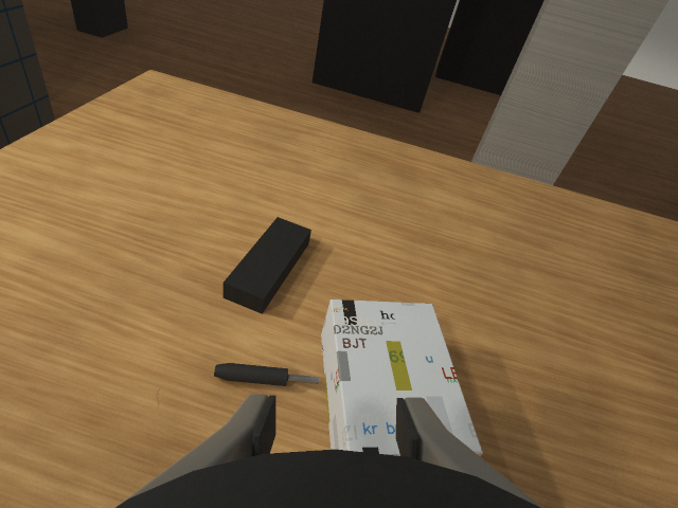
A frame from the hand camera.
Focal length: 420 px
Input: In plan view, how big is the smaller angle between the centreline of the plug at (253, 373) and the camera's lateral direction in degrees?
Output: Approx. 0°
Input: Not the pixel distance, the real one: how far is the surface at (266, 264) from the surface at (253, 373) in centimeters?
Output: Approx. 8.0 centimetres
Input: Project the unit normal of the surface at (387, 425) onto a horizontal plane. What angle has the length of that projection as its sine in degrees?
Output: Approx. 0°
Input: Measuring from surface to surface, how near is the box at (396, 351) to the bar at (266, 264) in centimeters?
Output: Approx. 4.0 centimetres
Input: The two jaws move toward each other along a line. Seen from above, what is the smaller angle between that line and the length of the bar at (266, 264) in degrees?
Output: Approx. 71°
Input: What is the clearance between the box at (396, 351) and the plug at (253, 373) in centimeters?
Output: Approx. 0.4 centimetres
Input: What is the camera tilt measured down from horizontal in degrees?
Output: Approx. 42°
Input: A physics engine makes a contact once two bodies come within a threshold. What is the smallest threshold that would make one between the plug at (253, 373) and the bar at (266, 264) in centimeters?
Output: Approx. 4.2 centimetres
